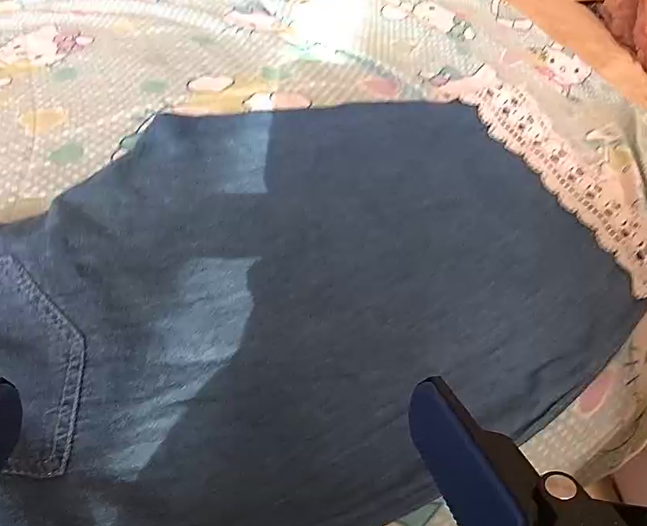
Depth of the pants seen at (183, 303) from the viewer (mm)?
193 mm
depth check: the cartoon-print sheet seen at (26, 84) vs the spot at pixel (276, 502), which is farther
the cartoon-print sheet seen at (26, 84)
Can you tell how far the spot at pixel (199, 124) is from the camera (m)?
0.266 m
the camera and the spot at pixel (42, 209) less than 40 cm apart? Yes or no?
yes
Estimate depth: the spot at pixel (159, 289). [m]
0.193 m
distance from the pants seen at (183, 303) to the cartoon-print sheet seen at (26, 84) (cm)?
24.1 cm
